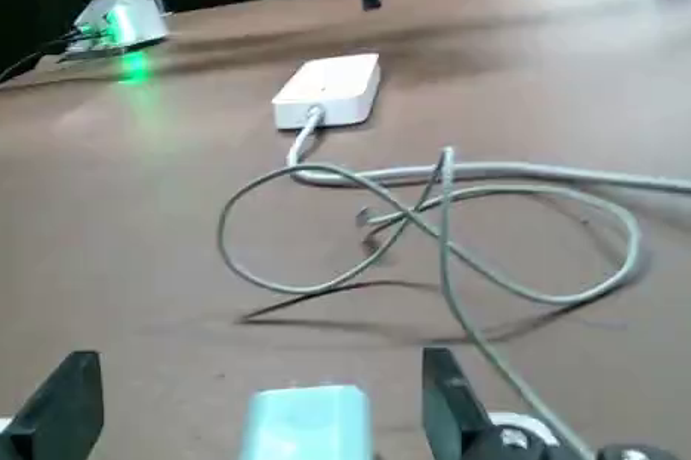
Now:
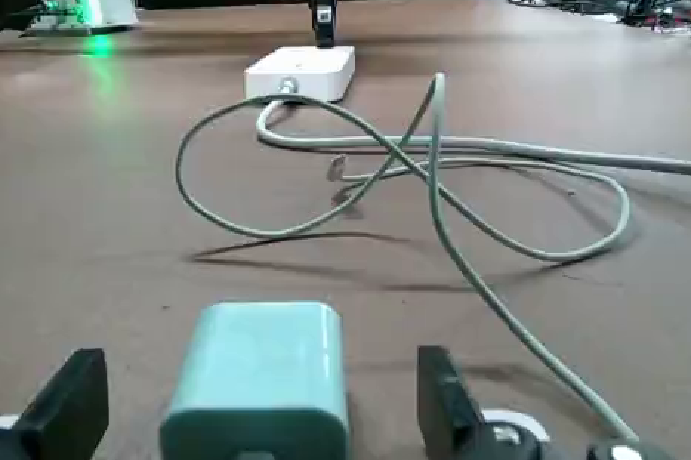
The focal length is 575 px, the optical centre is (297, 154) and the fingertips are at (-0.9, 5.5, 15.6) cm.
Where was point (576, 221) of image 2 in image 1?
[588, 254]
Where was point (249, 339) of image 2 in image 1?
[290, 428]
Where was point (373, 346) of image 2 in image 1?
[397, 409]
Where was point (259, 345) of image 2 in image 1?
[299, 434]
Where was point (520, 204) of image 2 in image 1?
[537, 238]
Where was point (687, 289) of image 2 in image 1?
[688, 329]
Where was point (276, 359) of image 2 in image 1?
[313, 448]
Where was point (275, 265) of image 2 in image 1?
[315, 322]
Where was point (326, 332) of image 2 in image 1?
[355, 417]
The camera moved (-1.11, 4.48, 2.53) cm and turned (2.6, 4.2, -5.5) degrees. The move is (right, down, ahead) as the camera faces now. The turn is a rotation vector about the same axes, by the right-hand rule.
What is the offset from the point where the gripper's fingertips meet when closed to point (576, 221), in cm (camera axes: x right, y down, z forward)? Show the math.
In image 1: (588, 254)
Lens distortion: small
Corrected for the turn = (588, 254) rotated by (-2.6, -4.2, 5.5) degrees = (528, 302)
Disparity in y = 302 − 221 = 81 px
Pixels from centre = 302 − 154 = 148 px
Depth = (focal length × move down − pixels from centre × move ahead) / disparity = (575 × 4.48 − 148 × 2.53) / 81 = (2576 − 374.44) / 81 = 2201.56 / 81 = 27.2 cm
Right of the camera = (x − centre x) × depth / focal length = (576 − 297) × 27.2 / 575 = 13.2 cm
Down from the camera = (y − centre y) × depth / focal length = (221 − 154) × 27.2 / 575 = 3.2 cm
From the fingertips = (right, down, depth) − fingertips = (13.2, 3.2, 27.2) − (-0.9, 5.5, 15.6) = (14.1, -2.3, 11.6) cm
Between the fingers? no
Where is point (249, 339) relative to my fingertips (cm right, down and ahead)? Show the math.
In image 1: (290, 428)
Lens distortion: small
Corrected for the turn = (290, 428) rotated by (-2.6, -4.2, 5.5) degrees = (219, 458)
Disparity in y = 458 − 339 = 119 px
Pixels from centre = 458 − 154 = 304 px
Depth = (focal length × move down − pixels from centre × move ahead) / disparity = (575 × 4.48 − 304 × 2.53) / 119 = (2576 − 769.12) / 119 = 1806.88 / 119 = 15.2 cm
Right of the camera = (x − centre x) × depth / focal length = (249 − 297) × 15.2 / 575 = -1.3 cm
Down from the camera = (y − centre y) × depth / focal length = (339 − 154) × 15.2 / 575 = 4.9 cm
From the fingertips = (right, down, depth) − fingertips = (-1.3, 4.9, 15.2) − (-0.9, 5.5, 15.6) = (-0.4, -0.6, -0.4) cm
Between the fingers? yes
